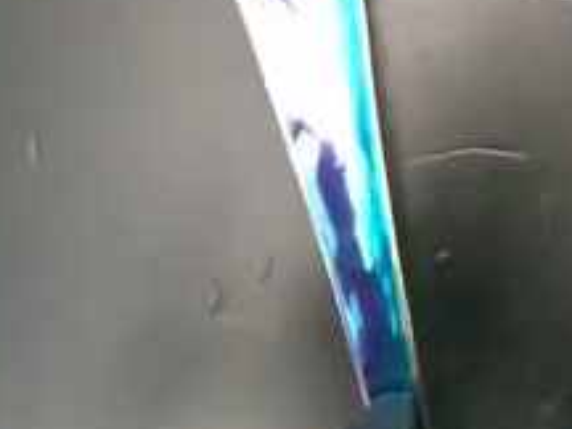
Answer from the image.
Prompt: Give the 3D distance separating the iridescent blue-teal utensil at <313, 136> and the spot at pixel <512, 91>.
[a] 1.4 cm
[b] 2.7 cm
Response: b

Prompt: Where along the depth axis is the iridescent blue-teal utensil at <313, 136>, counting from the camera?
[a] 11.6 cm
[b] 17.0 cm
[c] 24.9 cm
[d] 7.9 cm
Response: a

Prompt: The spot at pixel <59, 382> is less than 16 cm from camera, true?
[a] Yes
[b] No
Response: a

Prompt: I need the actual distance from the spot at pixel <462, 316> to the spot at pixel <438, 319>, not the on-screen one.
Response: 0.3 cm

